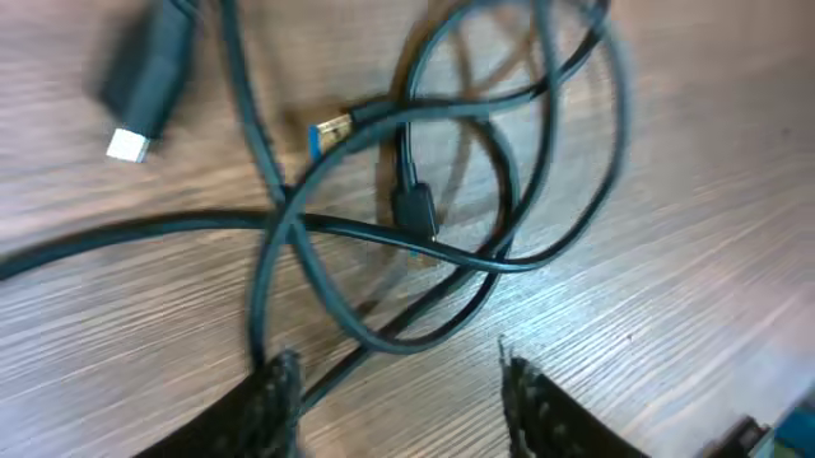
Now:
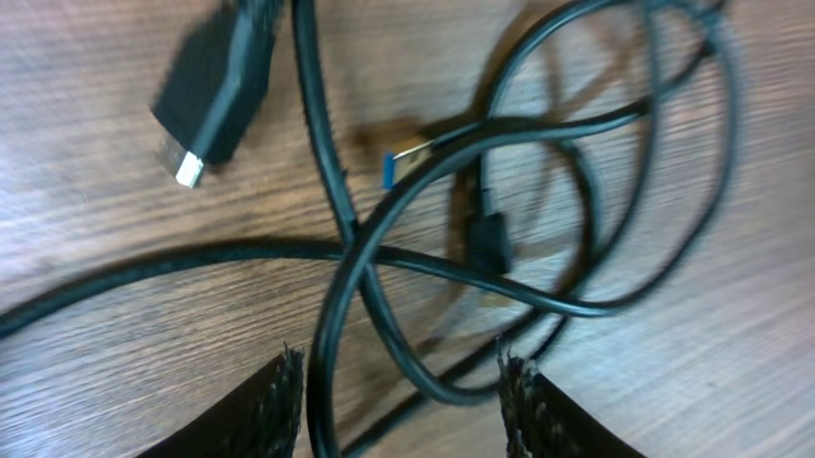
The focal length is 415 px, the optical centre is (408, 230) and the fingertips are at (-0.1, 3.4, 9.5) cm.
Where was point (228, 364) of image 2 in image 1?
[178, 330]
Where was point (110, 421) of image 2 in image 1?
[62, 389]
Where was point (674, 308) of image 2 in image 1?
[589, 269]
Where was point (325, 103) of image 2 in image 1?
[251, 82]
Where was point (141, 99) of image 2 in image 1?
[83, 85]
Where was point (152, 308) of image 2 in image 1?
[96, 280]
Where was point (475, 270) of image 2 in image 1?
[403, 234]
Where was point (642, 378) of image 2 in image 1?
[566, 333]
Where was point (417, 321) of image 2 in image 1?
[354, 286]
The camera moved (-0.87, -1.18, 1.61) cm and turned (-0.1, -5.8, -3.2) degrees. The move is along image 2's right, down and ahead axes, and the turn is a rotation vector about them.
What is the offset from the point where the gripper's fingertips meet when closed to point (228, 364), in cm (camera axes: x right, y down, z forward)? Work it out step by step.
Same point in image 1: (178, 330)
Lens distortion: small
With the camera's turn undone = (178, 330) rotated by (0.1, 5.8, 3.2) degrees = (225, 313)
Parallax in y = 313 - 364 = -51 px
Pixels from centre = 313 - 230 = 83 px
Depth = (focal length × move down - pixels from centre × move ahead) / parallax = (415 × (-1.18) - 83 × 1.61) / (-51) = (-489.7 - 133.63) / (-51) = -623.33 / (-51) = 12.2 cm
Right of the camera = (x - centre x) × depth / focal length = (228 - 408) × 12.2 / 415 = -5.3 cm
Down from the camera = (y - centre y) × depth / focal length = (364 - 230) × 12.2 / 415 = 3.9 cm
From the fingertips = (right, down, depth) - fingertips = (-5.3, 3.9, 12.2) - (-0.1, 3.4, 9.5) = (-5.2, 0.5, 2.7) cm
Would the fingertips close on that exact spot? no
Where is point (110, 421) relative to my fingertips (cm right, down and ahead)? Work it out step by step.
Same point in image 1: (62, 389)
Lens distortion: small
With the camera's turn undone = (62, 389) rotated by (0.1, 5.8, 3.2) degrees = (121, 359)
Parallax in y = 359 - 421 = -62 px
Pixels from centre = 359 - 230 = 129 px
Depth = (focal length × move down - pixels from centre × move ahead) / parallax = (415 × (-1.18) - 129 × 1.61) / (-62) = (-489.7 - 207.69) / (-62) = -697.39 / (-62) = 11.2 cm
Right of the camera ≈ -8.2 cm
Down from the camera ≈ 5.3 cm
From the fingertips = (right, down, depth) - fingertips = (-8.2, 5.3, 11.2) - (-0.1, 3.4, 9.5) = (-8.1, 1.9, 1.7) cm
Would the fingertips close on that exact spot? no
